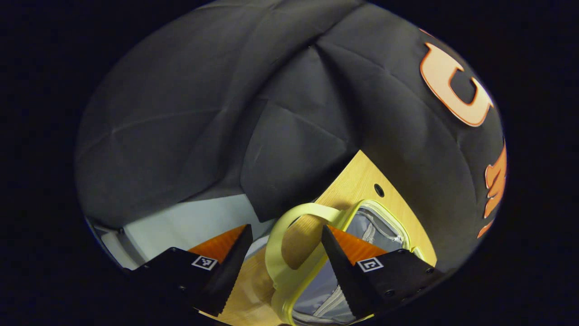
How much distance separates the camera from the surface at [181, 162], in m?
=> 0.393 m
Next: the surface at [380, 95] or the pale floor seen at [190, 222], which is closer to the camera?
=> The surface at [380, 95]
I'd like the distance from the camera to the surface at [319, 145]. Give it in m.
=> 0.585 m
